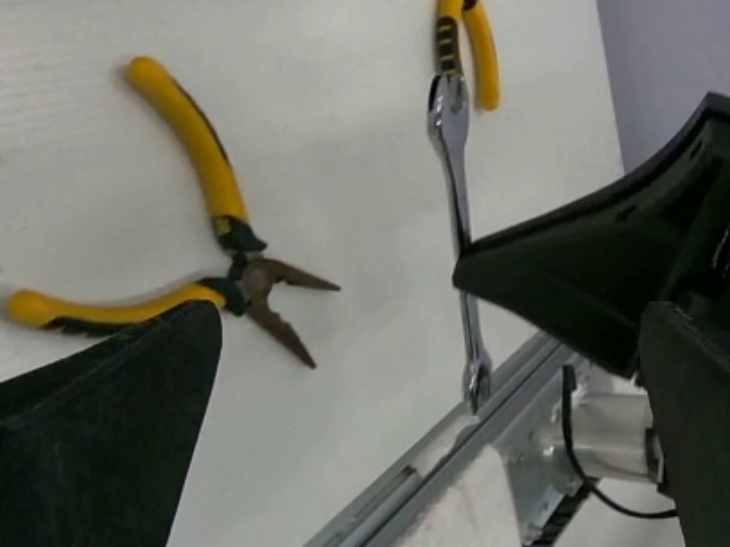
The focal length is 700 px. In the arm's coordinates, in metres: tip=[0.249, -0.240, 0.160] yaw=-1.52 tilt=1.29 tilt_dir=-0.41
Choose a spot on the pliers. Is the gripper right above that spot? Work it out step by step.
Pliers: pixel (241, 293)
Where the gripper would land: (50, 329)
Gap right in the picture ≈ 0.081 m
Gap up in the picture ≈ 0.018 m
Picture right, in the arm's axes = (cos(yaw), sin(yaw)) = (cos(-1.52), sin(-1.52)) = (0.051, -0.999)
Picture up, in the arm's axes = (-sin(yaw), cos(yaw)) = (0.999, 0.051)
Move = gap right × picture right + gap up × picture up = 0.081 × (0.051, -0.999) + 0.018 × (0.999, 0.051) = (0.022, -0.080) m
Goal = tip + move = (0.249, -0.240) + (0.022, -0.080) = (0.271, -0.320) m
Distance to move = √(0.022² + (-0.080)²) = 0.083 m
Lined up (within 0.02 m)? 0.083 ≥ 0.02, so no
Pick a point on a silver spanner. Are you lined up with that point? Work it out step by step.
Silver spanner: pixel (447, 108)
Where the gripper would land: (50, 329)
Gap right in the picture ≈ 0.095 m
Gap up in the picture ≈ 0.085 m
Picture right, in the arm's axes = (cos(yaw), sin(yaw)) = (cos(-1.52), sin(-1.52)) = (0.051, -0.999)
Picture up, in the arm's axes = (-sin(yaw), cos(yaw)) = (0.999, 0.051)
Move = gap right × picture right + gap up × picture up = 0.095 × (0.051, -0.999) + 0.085 × (0.999, 0.051) = (0.090, -0.091) m
Goal = tip + move = (0.249, -0.240) + (0.090, -0.091) = (0.339, -0.331) m
Distance to move = √(0.090² + (-0.091)²) = 0.128 m
Lined up (within 0.02 m)? 0.128 ≥ 0.02, so no
